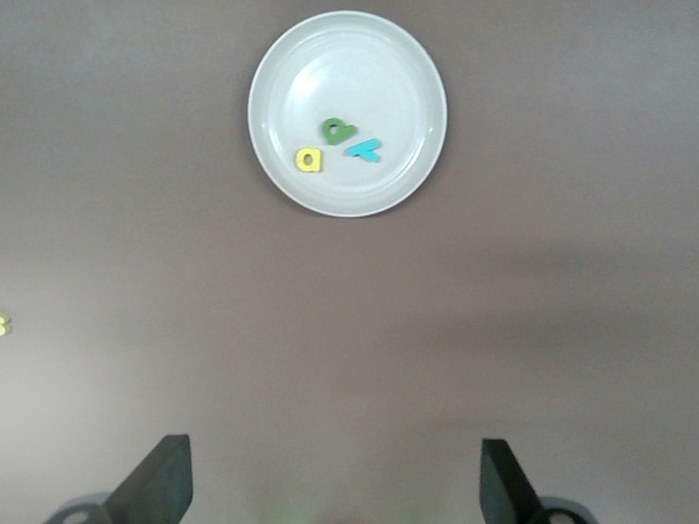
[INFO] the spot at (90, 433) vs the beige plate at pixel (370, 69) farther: the spot at (90, 433)
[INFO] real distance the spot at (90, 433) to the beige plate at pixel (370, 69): 54.9 cm
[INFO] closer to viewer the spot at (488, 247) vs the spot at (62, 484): the spot at (488, 247)
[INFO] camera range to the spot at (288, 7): 49.2 cm
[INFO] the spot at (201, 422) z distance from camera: 61.7 cm
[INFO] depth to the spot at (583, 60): 50.0 cm
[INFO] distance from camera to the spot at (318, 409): 61.0 cm
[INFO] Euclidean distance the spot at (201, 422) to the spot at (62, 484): 20.7 cm
